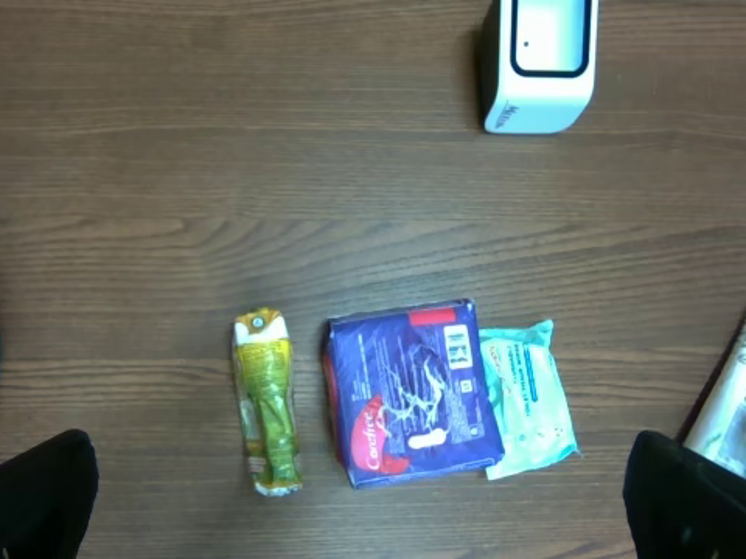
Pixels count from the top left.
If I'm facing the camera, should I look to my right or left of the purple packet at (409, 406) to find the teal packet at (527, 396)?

Left

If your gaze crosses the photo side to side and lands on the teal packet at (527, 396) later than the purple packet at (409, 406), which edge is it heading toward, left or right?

Right

